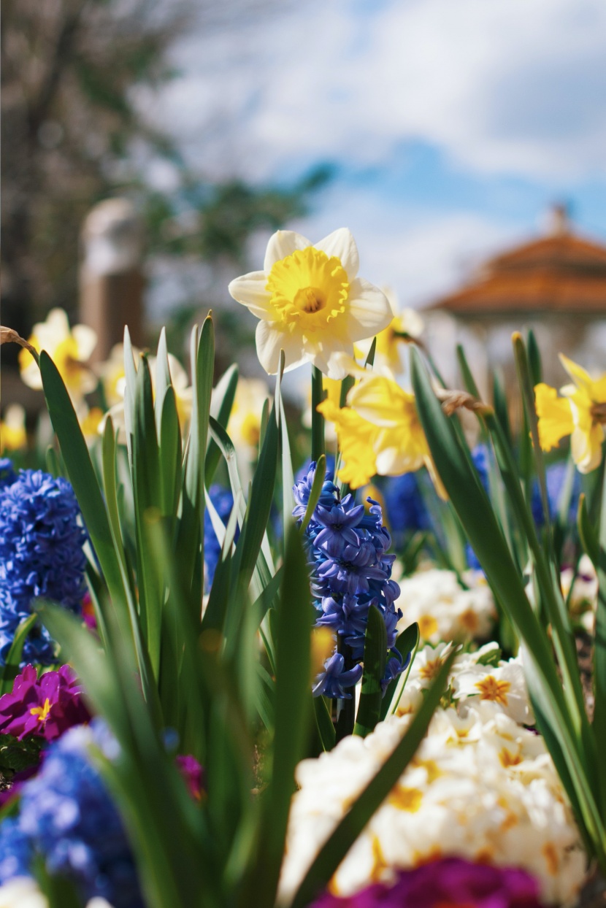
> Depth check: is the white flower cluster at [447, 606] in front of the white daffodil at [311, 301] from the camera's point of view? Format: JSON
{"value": false}
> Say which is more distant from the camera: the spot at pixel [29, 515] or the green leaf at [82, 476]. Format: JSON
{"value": "spot at pixel [29, 515]"}
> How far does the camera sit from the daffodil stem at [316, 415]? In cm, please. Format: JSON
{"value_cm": 74.0}
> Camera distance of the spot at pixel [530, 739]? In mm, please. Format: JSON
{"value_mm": 656}
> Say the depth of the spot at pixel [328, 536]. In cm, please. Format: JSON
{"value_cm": 67.8}
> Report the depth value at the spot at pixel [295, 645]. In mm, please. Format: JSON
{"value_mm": 518}
